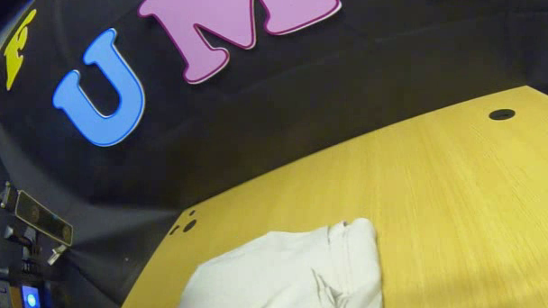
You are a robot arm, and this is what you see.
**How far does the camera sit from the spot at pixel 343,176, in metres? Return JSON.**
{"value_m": 0.567}

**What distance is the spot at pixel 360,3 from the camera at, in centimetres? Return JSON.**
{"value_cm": 49.4}

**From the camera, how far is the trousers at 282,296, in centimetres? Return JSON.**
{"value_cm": 30.9}

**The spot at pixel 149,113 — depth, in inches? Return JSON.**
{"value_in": 29.4}

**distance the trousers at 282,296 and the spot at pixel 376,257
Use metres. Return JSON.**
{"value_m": 0.127}

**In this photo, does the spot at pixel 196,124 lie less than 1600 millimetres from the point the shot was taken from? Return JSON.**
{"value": true}

